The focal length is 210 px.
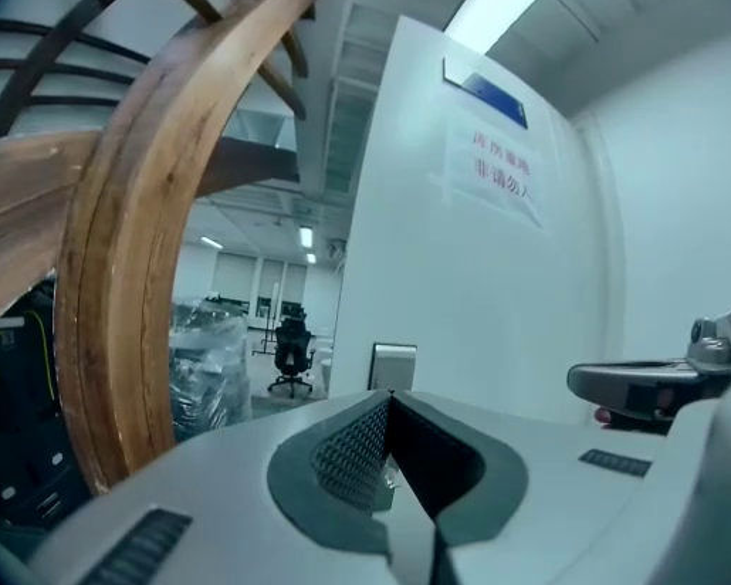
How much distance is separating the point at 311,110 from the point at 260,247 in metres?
2.74

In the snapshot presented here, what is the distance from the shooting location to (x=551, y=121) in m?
0.45

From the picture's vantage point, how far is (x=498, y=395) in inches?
13.95

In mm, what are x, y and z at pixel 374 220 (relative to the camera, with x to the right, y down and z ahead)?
(11, -106, 305)

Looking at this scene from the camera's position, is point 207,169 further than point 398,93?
Yes

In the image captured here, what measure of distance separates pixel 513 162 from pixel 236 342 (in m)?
1.19

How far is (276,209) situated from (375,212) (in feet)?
10.86

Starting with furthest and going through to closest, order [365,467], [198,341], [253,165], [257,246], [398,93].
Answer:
[257,246] → [253,165] → [198,341] → [398,93] → [365,467]

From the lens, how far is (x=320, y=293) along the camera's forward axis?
11.450 feet

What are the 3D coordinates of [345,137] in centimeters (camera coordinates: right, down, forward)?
(-19.3, -131.0, 157.7)

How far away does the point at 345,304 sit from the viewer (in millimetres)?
295

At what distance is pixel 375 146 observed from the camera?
307 mm

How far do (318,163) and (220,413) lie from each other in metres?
1.90

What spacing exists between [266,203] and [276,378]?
2.69 meters

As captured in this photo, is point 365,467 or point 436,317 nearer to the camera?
point 365,467

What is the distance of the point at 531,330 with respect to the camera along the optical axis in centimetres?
37.8

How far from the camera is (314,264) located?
11.412 feet

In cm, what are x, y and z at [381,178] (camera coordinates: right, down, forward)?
(2.2, -17.8, 30.9)

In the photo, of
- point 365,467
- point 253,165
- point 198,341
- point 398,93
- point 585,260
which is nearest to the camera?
point 365,467

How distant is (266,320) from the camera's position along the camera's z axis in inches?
141.49

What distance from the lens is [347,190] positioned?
91.61 inches

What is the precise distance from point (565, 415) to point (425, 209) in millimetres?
700
